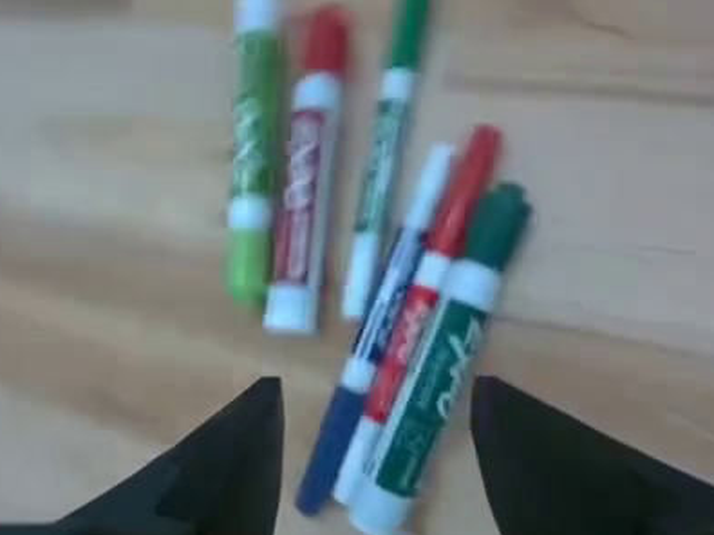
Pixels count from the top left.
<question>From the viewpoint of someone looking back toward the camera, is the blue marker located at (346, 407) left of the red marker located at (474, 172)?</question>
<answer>No.</answer>
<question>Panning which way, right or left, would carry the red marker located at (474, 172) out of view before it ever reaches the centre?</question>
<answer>Left.</answer>
